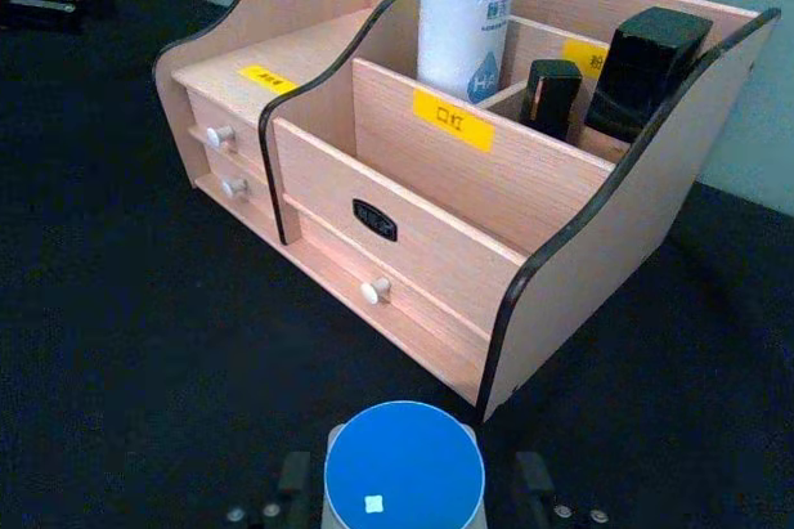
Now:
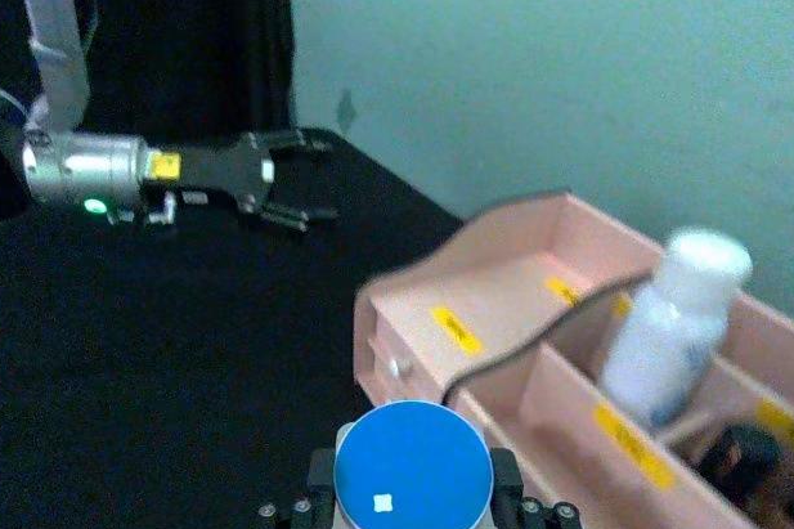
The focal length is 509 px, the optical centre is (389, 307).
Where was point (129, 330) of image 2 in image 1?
out of view
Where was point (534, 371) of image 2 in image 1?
[356, 94]
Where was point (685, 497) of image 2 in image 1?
[504, 145]
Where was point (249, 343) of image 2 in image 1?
[65, 179]
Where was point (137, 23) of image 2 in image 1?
out of view
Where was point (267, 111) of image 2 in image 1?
out of view
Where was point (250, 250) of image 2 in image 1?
[48, 97]
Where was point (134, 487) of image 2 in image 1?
out of view
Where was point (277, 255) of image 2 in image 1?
[83, 96]
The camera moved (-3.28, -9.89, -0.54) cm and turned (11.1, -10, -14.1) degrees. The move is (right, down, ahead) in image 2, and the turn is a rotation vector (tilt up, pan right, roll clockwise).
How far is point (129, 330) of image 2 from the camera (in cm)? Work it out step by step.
Same point in image 1: out of view, so can't triangulate
Estimated depth: about 44.7 cm
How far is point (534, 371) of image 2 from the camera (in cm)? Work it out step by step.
Same point in image 1: (356, 94)
Lens distortion: small
Corrected for the turn = (356, 94) rotated by (-11.1, 10, 14.1) degrees = (483, 209)
Disparity in y = 209 - 371 = -162 px
Pixels from centre = 209 - 307 = -98 px
Depth = (focal length * move down - pixels from centre * move ahead) / disparity = (509 * (-9.89) - (-98) * (-0.54)) / (-162) = (-5034.01 - 52.92) / (-162) = -5086.93 / (-162) = 31.4 cm
